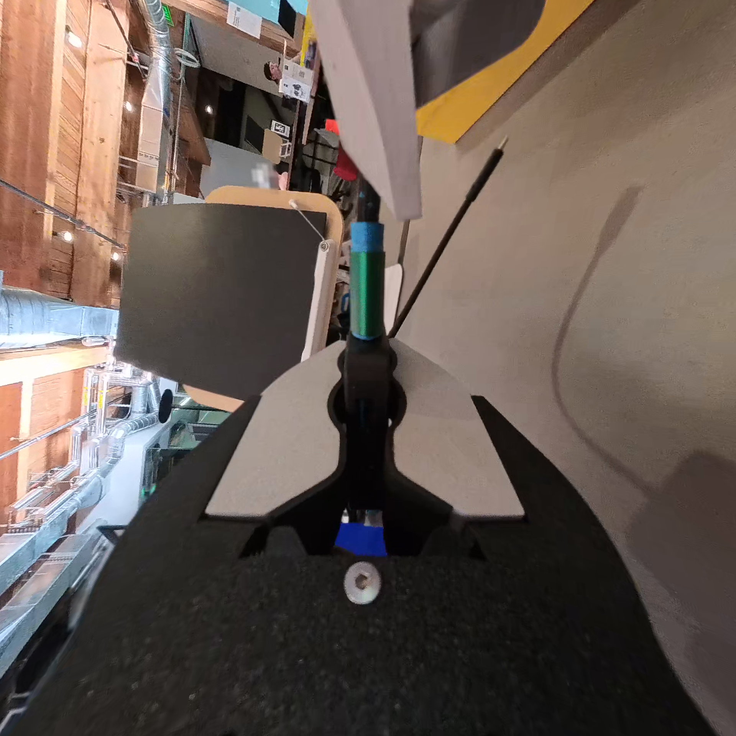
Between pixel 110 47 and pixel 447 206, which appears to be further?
pixel 110 47

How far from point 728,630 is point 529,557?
0.496 feet

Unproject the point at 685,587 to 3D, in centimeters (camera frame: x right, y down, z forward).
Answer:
(14.1, 9.7, 13.7)

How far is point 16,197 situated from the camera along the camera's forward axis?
9.719 ft

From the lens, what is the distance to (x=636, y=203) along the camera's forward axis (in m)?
0.18

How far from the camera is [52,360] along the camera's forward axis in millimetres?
3142

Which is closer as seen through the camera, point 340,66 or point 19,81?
point 340,66

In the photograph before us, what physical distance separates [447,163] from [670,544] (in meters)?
0.43

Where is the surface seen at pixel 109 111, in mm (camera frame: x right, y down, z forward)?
(-3381, -3351, 4031)

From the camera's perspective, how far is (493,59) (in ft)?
0.31

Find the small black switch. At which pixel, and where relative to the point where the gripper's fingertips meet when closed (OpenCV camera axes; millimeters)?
(368, 382), offset (1, 14, -54)

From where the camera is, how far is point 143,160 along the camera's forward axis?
4399 millimetres

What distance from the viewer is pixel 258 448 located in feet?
0.25

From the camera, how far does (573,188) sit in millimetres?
217

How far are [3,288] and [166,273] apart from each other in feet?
9.18

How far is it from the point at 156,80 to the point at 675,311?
6586 millimetres

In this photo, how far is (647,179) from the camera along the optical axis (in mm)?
173

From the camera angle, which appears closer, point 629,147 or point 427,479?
point 427,479
